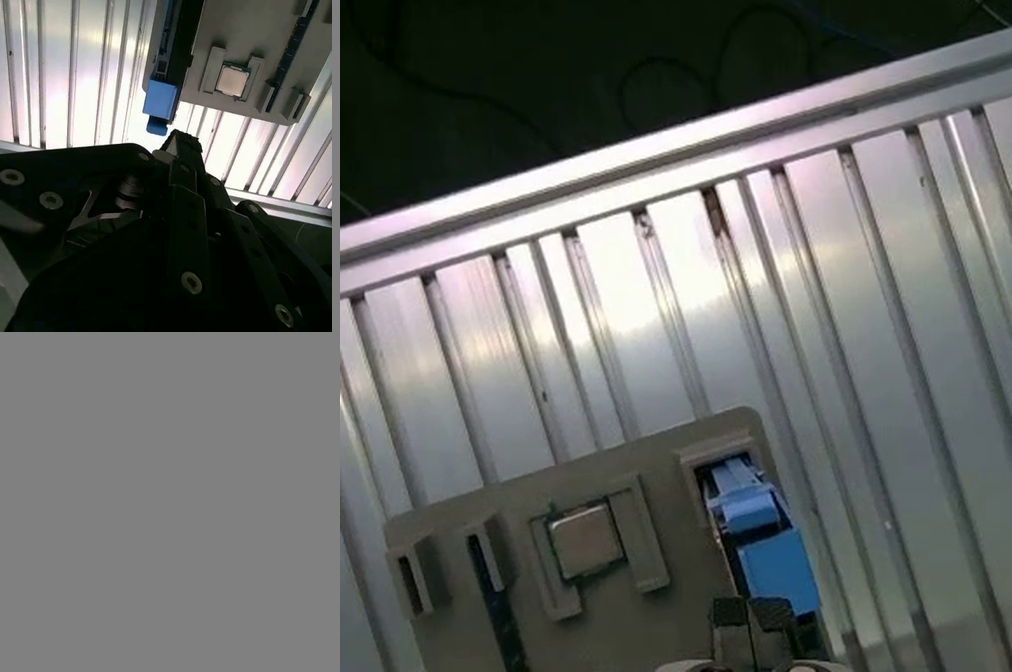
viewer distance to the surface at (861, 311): 383 mm
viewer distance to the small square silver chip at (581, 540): 354 mm
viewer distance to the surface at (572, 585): 354 mm
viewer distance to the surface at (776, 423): 379 mm
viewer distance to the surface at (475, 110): 1230 mm
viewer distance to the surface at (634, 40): 1240 mm
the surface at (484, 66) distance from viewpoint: 1235 mm
